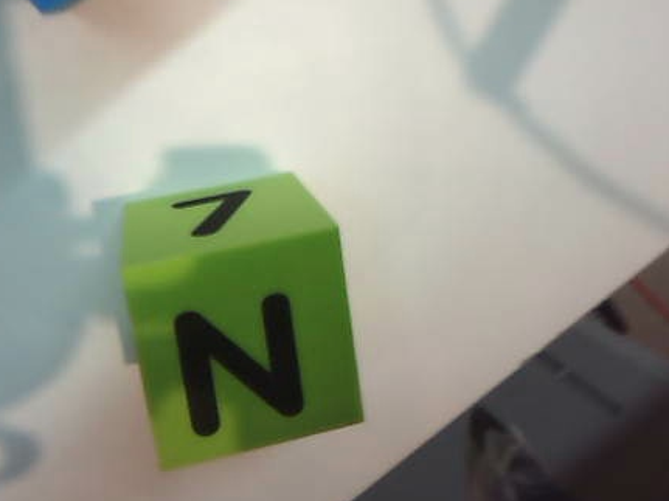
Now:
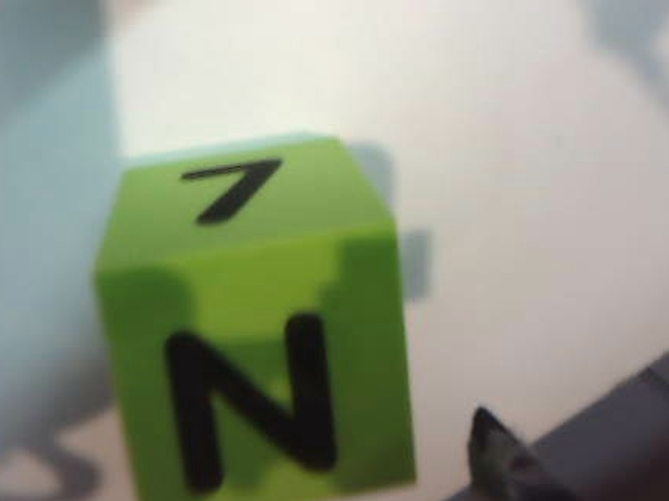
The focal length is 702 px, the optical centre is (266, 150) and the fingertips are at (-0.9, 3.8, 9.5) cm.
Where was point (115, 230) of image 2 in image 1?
[129, 243]
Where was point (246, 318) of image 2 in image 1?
[233, 299]
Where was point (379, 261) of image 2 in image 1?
[328, 253]
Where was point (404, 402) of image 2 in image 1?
[351, 359]
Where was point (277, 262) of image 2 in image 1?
[255, 257]
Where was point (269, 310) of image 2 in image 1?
[249, 293]
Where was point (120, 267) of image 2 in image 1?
[139, 267]
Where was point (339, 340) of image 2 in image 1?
[301, 313]
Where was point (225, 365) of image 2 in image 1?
[220, 334]
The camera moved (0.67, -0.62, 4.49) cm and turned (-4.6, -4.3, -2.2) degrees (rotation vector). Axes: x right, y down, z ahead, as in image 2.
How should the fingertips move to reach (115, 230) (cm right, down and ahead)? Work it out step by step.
Same point in image 1: (129, 243)
Lens distortion: small
Corrected for the turn = (129, 243) rotated by (4.6, 4.3, 2.2) degrees = (181, 181)
Parallax in x = 181 - 115 = 66 px
Pixels from centre = 181 - 266 = -85 px
Depth = (focal length · move right - pixels from centre · move ahead) / parallax = (702 · 0.67 - (-85) · 4.49) / 66 = (470.34 - (-381.65)) / 66 = 851.99 / 66 = 12.9 cm
Right of the camera = (x - centre x) · depth / focal length = (115 - 266) · 12.9 / 702 = -2.8 cm
Down from the camera = (y - centre y) · depth / focal length = (230 - 150) · 12.9 / 702 = 1.5 cm
Offset = (right, down, depth) - fingertips = (-2.8, 1.5, 12.9) - (-0.9, 3.8, 9.5) = (-1.9, -2.3, 3.4) cm
Would the fingertips close on that exact spot? no
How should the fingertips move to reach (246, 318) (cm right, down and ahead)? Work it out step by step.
Same point in image 1: (233, 299)
Lens distortion: small
Corrected for the turn = (233, 299) rotated by (4.6, 4.3, 2.2) degrees = (281, 240)
Parallax in y = 240 - 318 = -78 px
Pixels from centre = 240 - 150 = 90 px
Depth = (focal length · move down - pixels from centre · move ahead) / parallax = (702 · (-0.62) - 90 · 4.49) / (-78) = (-435.24 - 404.1) / (-78) = -839.34 / (-78) = 10.8 cm
Right of the camera = (x - centre x) · depth / focal length = (246 - 266) · 10.8 / 702 = -0.3 cm
Down from the camera = (y - centre y) · depth / focal length = (318 - 150) · 10.8 / 702 = 2.6 cm
Offset = (right, down, depth) - fingertips = (-0.3, 2.6, 10.8) - (-0.9, 3.8, 9.5) = (0.6, -1.2, 1.3) cm
Would the fingertips close on that exact spot? no
